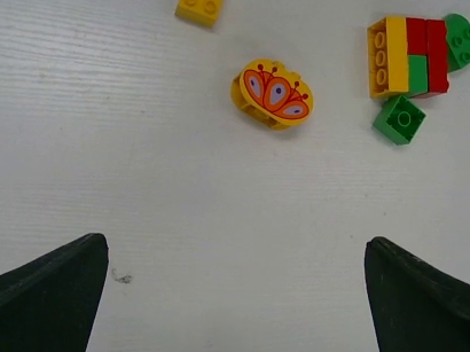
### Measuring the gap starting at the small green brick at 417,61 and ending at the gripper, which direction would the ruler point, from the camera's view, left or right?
left

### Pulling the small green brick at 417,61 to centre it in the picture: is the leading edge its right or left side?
left

